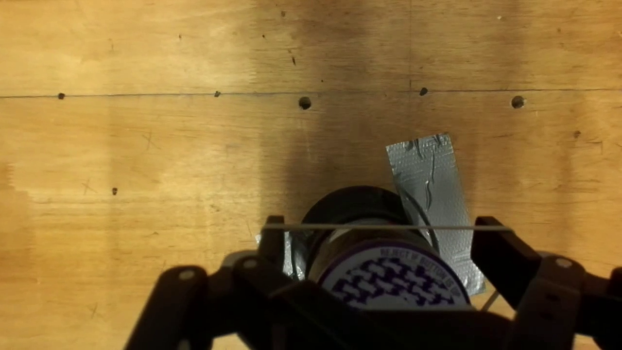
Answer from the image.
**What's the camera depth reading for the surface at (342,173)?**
27.6 centimeters

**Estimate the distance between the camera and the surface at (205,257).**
28.6 centimeters

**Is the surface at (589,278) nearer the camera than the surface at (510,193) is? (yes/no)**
Yes

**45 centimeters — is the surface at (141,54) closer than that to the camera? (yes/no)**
Yes

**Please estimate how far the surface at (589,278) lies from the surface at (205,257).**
24.7 centimeters

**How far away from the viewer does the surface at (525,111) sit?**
26.4 centimeters

